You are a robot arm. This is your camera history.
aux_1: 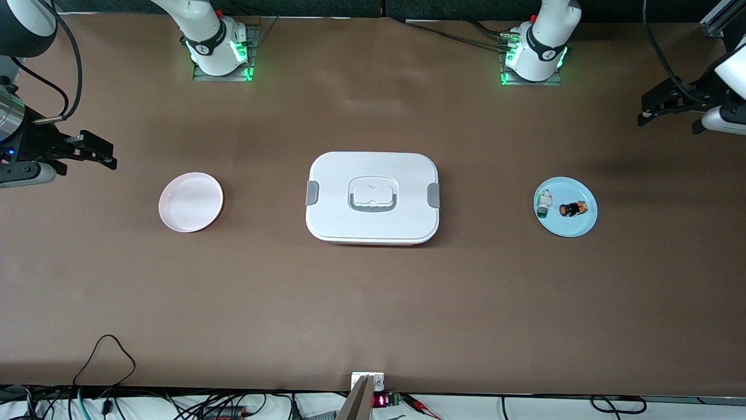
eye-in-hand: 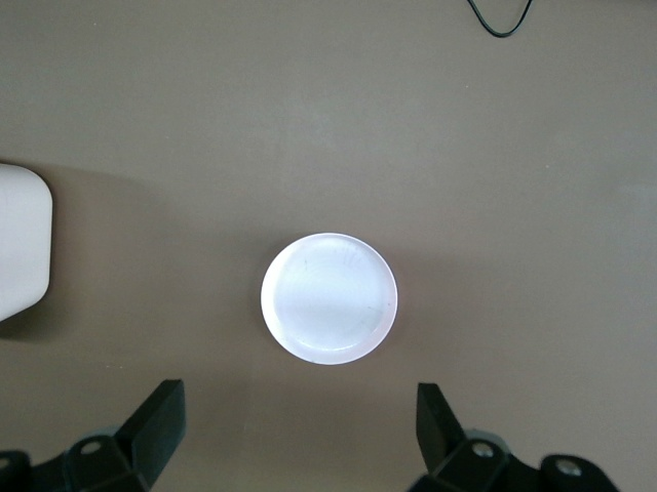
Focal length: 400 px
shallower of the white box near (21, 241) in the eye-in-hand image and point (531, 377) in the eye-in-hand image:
white box near (21, 241) in the eye-in-hand image
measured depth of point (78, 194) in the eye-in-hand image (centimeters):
54
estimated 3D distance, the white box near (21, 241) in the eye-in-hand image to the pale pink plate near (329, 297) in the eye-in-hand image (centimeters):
39
